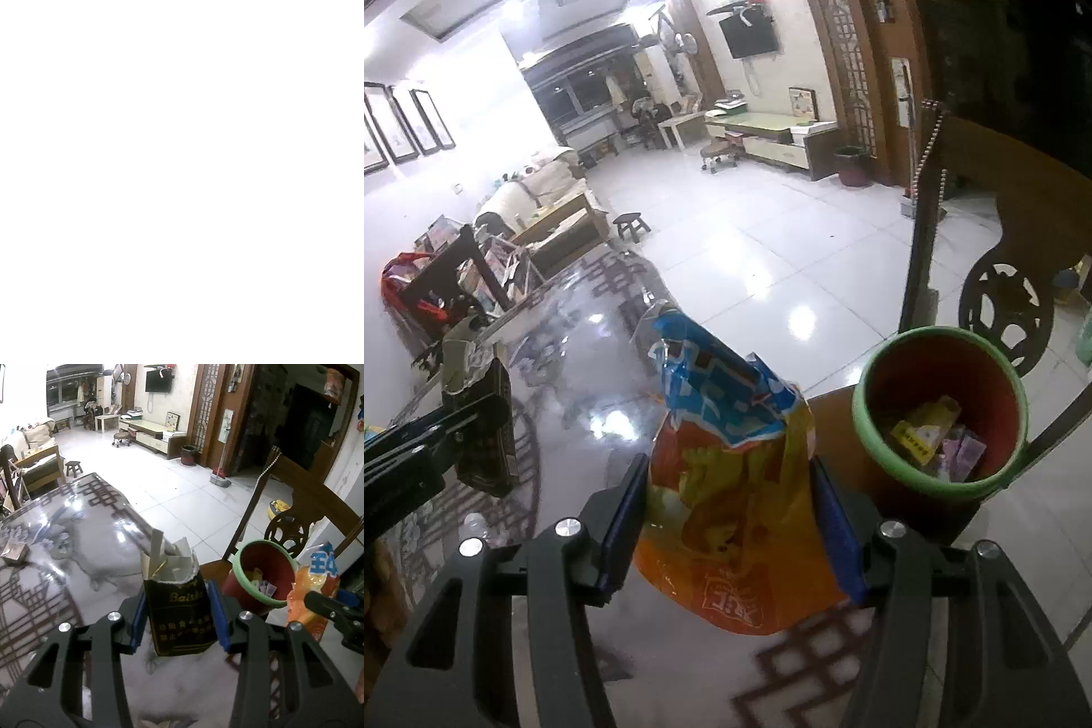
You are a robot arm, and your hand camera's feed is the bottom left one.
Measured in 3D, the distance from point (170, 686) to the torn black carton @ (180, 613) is eight inches.
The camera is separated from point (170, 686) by eight inches.
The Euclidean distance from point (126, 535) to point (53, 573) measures eight inches.
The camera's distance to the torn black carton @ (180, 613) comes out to four inches.
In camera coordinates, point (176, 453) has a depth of ninety-six inches.
